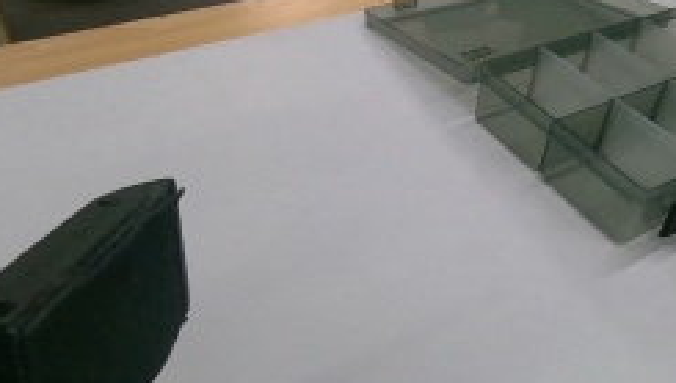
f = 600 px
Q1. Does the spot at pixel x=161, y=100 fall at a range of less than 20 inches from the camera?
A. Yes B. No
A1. A. Yes

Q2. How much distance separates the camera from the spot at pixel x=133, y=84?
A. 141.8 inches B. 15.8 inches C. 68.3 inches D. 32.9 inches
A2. B. 15.8 inches

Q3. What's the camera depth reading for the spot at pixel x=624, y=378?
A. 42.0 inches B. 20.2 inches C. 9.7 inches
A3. C. 9.7 inches

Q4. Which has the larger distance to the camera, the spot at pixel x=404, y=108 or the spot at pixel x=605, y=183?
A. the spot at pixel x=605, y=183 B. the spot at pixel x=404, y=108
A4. B. the spot at pixel x=404, y=108

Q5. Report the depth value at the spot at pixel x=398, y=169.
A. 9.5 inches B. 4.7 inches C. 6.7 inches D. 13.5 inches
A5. D. 13.5 inches

